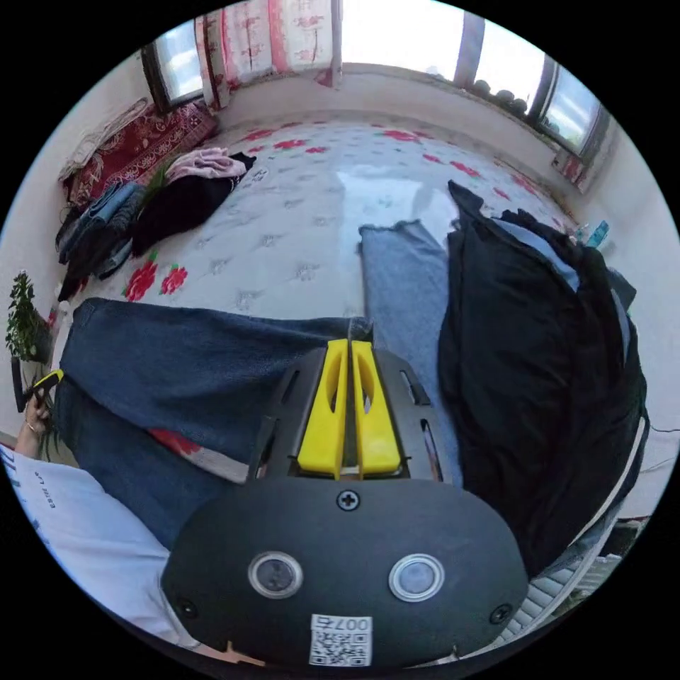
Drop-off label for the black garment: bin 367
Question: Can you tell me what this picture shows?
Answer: A fisheye view shows a black gripper with yellow jaws over jeans and dark clothing laid on a floral-patterned surface, with more clothes piled up and windows in the background.

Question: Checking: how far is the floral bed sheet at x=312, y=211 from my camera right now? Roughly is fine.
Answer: Looks like 45 centimeters.

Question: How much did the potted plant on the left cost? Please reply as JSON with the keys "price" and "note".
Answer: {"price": null, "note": "The photo doesn't show what the plant cost."}

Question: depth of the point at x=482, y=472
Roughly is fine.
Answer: Maybe 20 centimeters.

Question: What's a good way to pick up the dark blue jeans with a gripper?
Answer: Pinch the waistband and lift slowly.

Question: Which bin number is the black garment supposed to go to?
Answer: Bin 367

